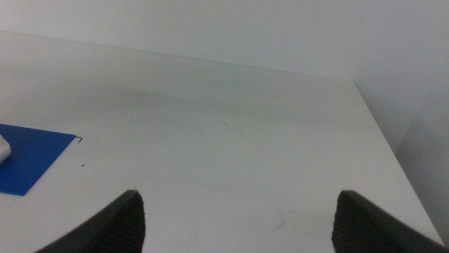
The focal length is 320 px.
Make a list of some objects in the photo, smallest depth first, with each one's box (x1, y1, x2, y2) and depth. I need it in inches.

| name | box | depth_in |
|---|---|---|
| blue mat | [0, 124, 75, 196] | 13.7 |
| white object | [0, 32, 441, 253] | 14.7 |

